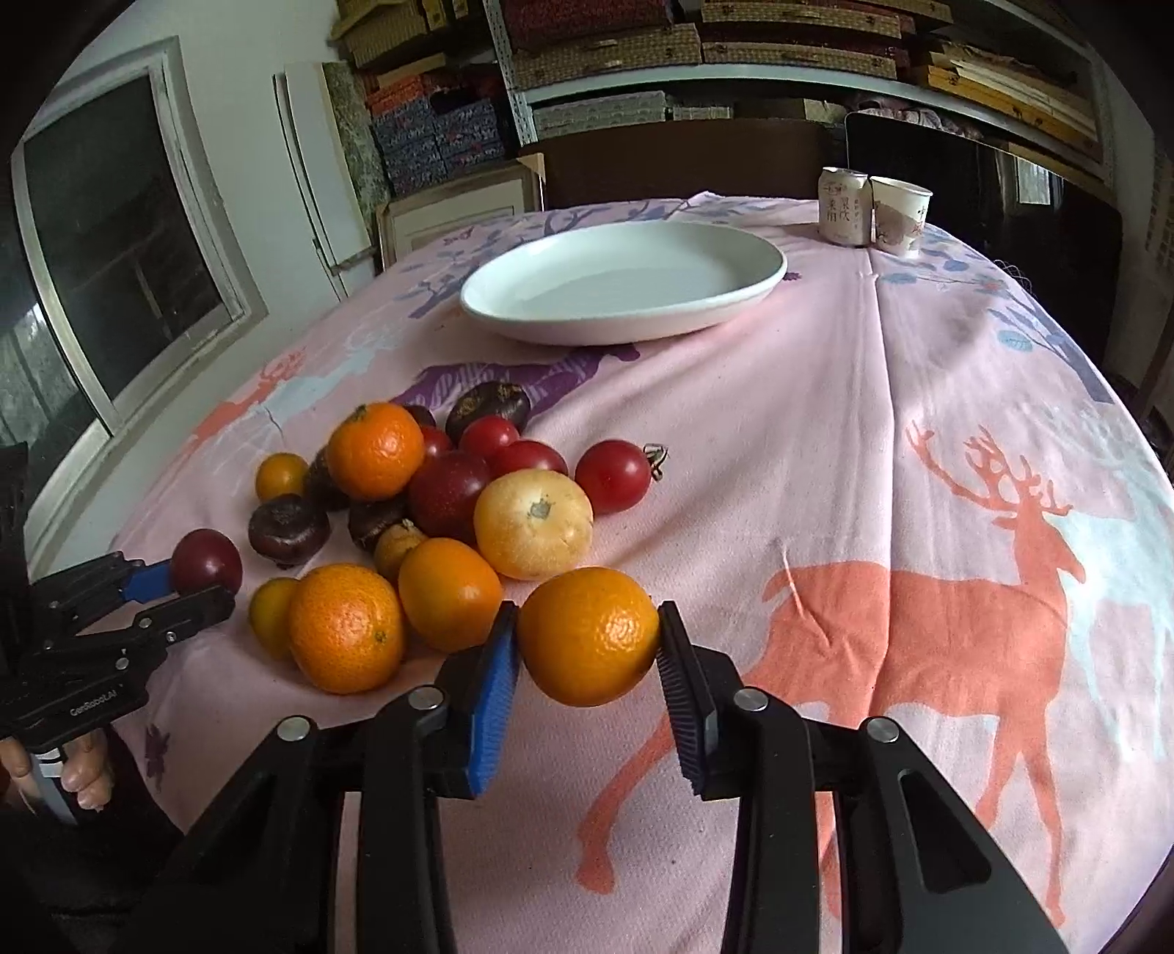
<question>Is it the pink cloth or the big orange located at column 348, row 641 that's closer to the camera?</question>
<answer>The big orange.</answer>
<question>To pick up the small orange located at column 588, row 627, how wide is it across?</question>
<answer>3.5cm.</answer>
